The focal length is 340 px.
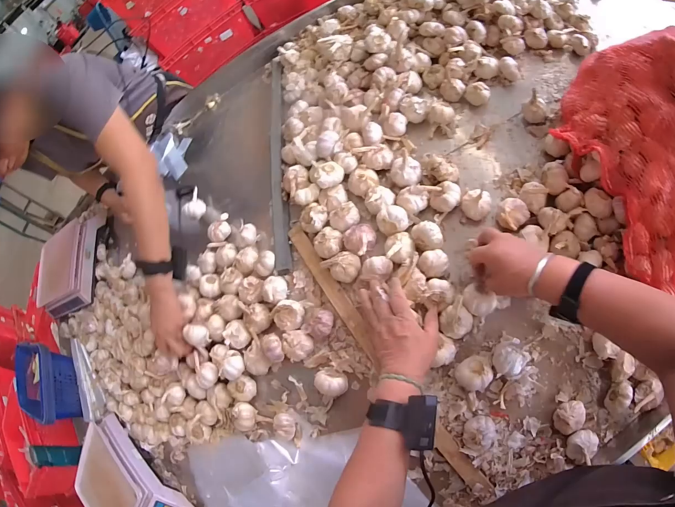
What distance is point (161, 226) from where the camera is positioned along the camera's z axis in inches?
21.31

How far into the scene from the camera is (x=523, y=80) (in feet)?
1.82

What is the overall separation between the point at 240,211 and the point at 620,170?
0.73m

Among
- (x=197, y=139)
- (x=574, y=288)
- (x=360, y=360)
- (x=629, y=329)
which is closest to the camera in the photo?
(x=629, y=329)

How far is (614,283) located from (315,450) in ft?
1.62

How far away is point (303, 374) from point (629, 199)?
0.60 metres

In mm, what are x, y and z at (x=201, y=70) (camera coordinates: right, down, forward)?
(-867, -1081, 1730)

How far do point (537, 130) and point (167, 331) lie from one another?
2.580 feet

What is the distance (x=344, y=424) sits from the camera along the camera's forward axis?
50.5cm

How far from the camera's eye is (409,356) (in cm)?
42.8

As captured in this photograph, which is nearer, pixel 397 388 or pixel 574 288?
pixel 574 288

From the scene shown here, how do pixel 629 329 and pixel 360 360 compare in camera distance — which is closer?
pixel 629 329

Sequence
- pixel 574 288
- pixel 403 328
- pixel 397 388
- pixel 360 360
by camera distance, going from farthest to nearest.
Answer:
pixel 360 360, pixel 403 328, pixel 397 388, pixel 574 288

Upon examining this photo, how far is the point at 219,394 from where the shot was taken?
56.8 cm

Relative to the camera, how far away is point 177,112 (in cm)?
87.9

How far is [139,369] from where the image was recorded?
0.62 m

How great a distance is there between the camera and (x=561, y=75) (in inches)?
20.75

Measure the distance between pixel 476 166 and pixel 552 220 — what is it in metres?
0.18

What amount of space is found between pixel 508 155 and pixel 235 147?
66.2 cm

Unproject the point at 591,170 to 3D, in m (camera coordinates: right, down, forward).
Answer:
(0.394, -0.125, 0.408)

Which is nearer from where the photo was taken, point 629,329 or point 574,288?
point 629,329

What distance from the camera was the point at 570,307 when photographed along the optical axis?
31.7cm

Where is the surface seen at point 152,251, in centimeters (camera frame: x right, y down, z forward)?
(-33.0, 0.1, 53.8)
